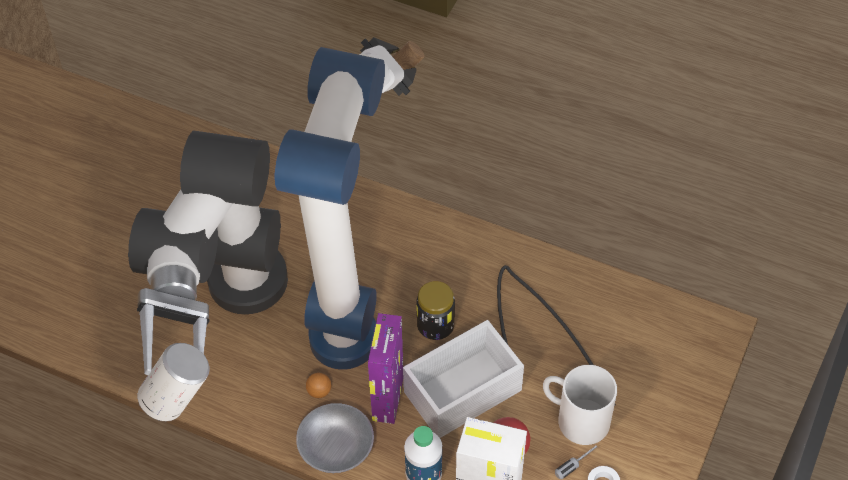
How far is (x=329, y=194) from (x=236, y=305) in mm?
555

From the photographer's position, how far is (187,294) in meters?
2.307

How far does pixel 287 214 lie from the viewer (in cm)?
269.2

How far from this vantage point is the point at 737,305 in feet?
11.391

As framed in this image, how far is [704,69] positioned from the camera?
3.899 m

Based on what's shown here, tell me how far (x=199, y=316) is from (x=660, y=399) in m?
0.782

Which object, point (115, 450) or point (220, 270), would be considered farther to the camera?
point (115, 450)

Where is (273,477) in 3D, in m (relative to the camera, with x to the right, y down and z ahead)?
(-0.331, 0.522, 3.225)

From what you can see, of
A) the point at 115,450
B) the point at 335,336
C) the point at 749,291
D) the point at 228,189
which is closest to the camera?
the point at 228,189

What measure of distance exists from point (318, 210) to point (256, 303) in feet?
1.542

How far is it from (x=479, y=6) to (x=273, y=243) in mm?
1724

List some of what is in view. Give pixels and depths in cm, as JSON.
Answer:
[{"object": "bin", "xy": [463, 378], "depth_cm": 248.8}]

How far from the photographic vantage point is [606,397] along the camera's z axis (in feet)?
7.932

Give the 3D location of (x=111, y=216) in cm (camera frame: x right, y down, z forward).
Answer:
(-57.4, -4.3, 269.3)

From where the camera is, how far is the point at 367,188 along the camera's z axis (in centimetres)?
272.5

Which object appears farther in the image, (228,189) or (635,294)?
(635,294)

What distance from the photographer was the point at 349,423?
2.433 metres

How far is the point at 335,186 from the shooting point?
204.0 cm
